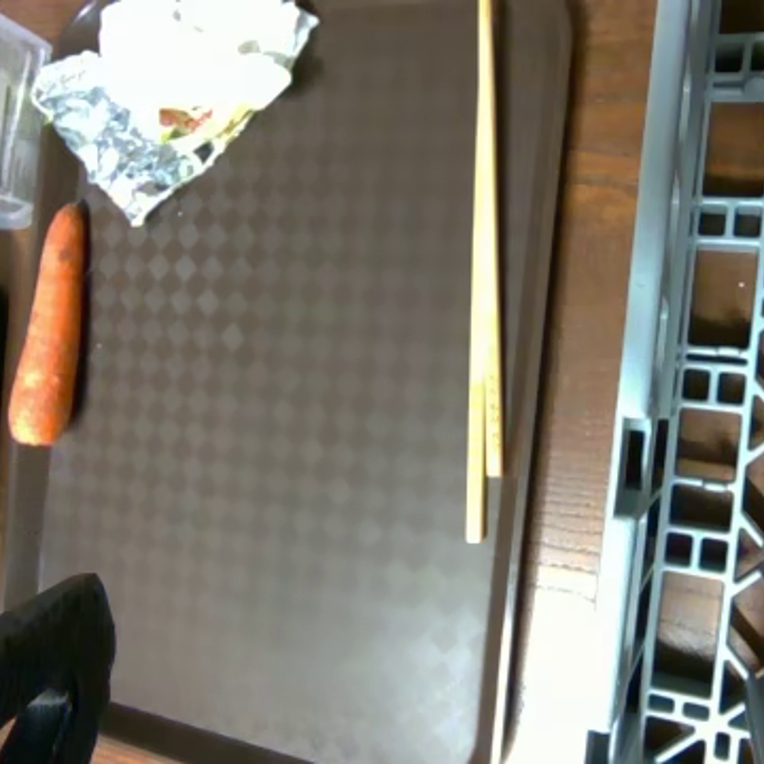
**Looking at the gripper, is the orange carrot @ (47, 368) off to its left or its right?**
The answer is left.

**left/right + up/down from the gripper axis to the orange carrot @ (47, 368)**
You'd move 23.4 cm left and 7.8 cm down.

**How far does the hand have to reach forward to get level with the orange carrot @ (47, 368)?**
26.6 cm from the fingertips.

